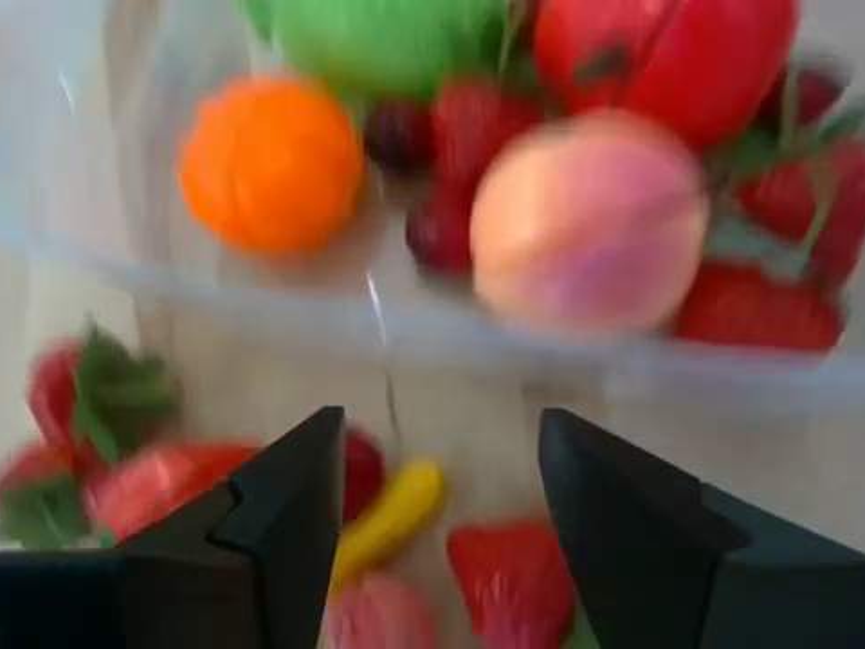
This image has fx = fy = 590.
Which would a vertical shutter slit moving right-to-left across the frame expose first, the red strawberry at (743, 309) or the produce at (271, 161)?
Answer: the red strawberry
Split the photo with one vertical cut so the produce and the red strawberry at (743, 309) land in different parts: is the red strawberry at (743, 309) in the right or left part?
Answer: right
